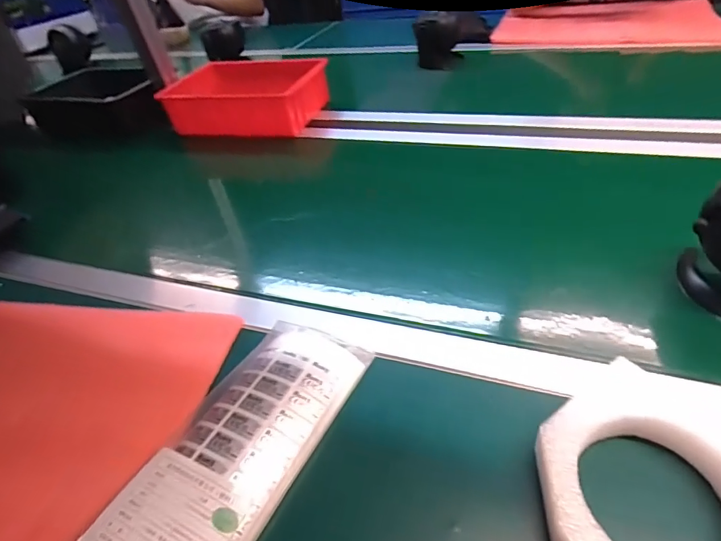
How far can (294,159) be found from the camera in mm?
921

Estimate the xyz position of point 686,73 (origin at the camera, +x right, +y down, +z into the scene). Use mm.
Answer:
(831, -503, 1046)

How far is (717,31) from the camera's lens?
0.907m

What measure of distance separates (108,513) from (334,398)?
175mm

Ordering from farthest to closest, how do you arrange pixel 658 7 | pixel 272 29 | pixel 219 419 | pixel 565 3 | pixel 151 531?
pixel 272 29, pixel 565 3, pixel 658 7, pixel 219 419, pixel 151 531

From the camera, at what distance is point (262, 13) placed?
5.681 feet

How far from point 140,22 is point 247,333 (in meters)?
0.741

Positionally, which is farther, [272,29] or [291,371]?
[272,29]

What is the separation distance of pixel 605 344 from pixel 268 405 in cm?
31.3

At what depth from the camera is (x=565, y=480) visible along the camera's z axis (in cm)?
27.3

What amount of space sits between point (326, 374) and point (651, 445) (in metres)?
0.263

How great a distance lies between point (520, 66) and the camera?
108.2 centimetres

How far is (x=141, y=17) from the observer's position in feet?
2.843

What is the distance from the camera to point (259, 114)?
839 millimetres

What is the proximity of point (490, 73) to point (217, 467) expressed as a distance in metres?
1.078

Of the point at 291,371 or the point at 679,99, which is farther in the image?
the point at 679,99

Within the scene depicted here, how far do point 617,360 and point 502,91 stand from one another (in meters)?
0.955

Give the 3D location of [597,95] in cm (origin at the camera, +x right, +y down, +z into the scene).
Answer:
(64.3, -47.3, 112.5)

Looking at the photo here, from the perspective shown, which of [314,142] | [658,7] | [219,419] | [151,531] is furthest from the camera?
[658,7]

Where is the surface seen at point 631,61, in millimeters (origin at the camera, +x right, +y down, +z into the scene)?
(712, -548, 1084)

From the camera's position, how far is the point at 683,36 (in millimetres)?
926

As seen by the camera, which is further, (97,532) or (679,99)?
(679,99)

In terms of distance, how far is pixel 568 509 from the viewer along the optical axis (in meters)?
0.262
